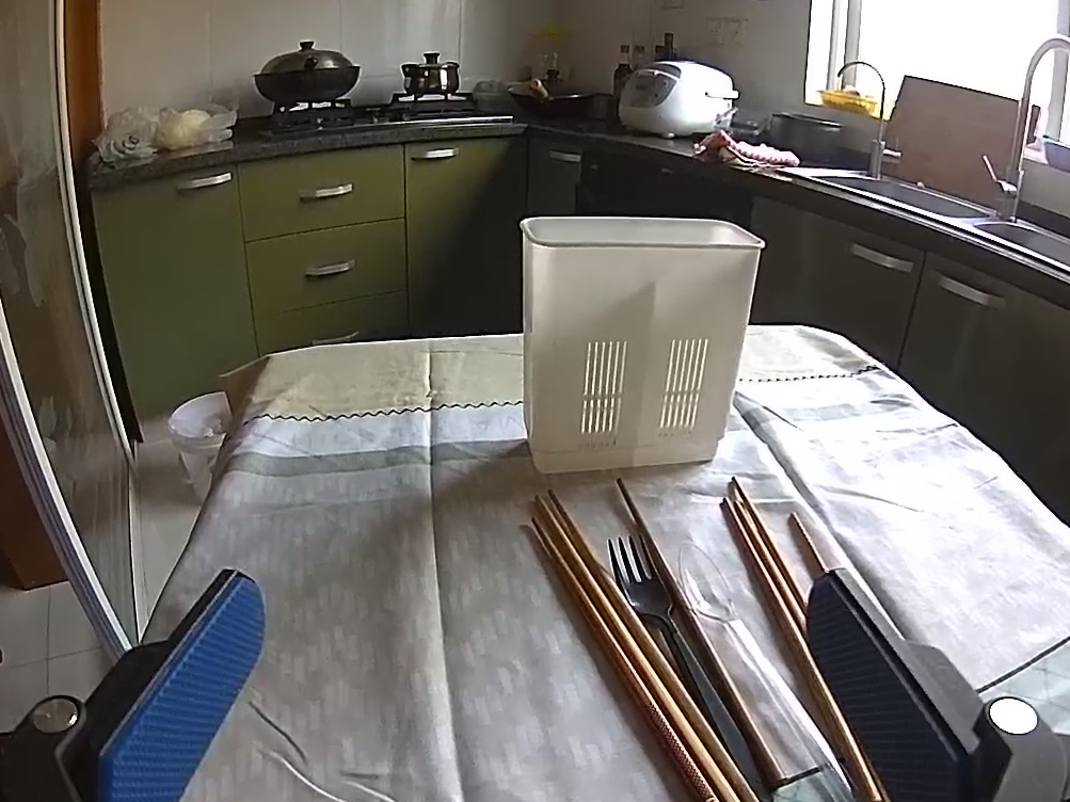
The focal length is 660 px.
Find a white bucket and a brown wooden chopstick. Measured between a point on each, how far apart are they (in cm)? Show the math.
White bucket: at (636, 310), depth ≈ 38.1 cm
Brown wooden chopstick: at (737, 705), depth ≈ 26.7 cm
Gap across the image ≈ 19.5 cm
Depth gap = 38.1 - 26.7 = 11.4 cm
Total distance = √(gap across the image² + depth gap²) = √(19.5² + 11.4²) = 22.6 cm
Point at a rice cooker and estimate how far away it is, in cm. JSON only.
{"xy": [666, 98], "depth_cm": 156.7}
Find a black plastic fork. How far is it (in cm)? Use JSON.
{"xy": [636, 575], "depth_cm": 34.5}
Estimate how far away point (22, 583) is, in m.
1.127
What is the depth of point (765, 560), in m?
0.355
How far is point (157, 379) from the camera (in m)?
1.638
